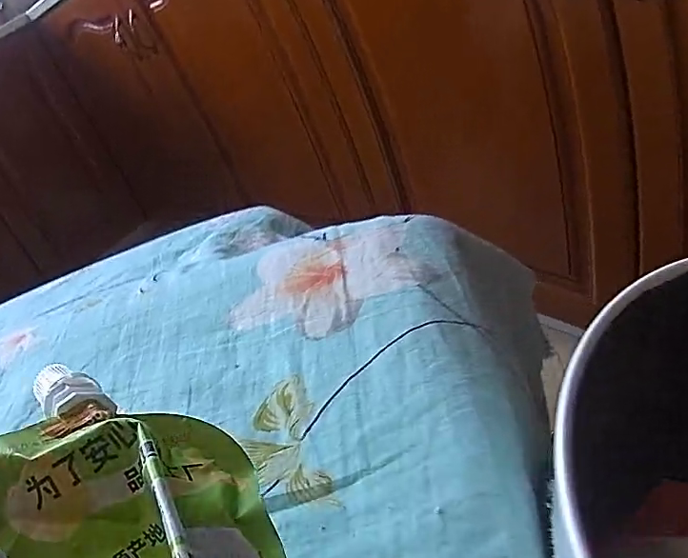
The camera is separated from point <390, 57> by 78 cm.
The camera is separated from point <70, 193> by 146 cm.
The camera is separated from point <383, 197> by 97 cm.
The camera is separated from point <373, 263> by 31 cm.
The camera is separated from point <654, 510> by 22 cm.
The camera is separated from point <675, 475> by 23 cm.
